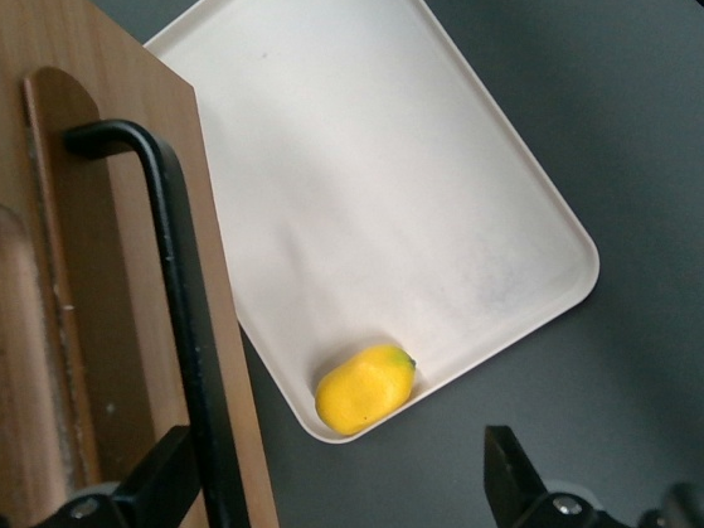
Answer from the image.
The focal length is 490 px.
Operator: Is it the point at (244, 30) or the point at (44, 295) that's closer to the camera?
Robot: It looks like the point at (44, 295) is nearer.
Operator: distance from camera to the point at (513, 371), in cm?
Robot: 37.7 cm, roughly.
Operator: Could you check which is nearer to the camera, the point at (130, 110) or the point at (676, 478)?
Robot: Going with the point at (130, 110).
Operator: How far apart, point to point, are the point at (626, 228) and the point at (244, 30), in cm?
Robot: Roughly 35.5 cm in a straight line.
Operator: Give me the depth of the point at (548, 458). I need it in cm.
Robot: Somewhere near 37.0 cm.
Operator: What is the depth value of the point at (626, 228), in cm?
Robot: Roughly 36.0 cm.
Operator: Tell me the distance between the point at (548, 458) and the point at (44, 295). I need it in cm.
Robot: They're about 36.4 cm apart.
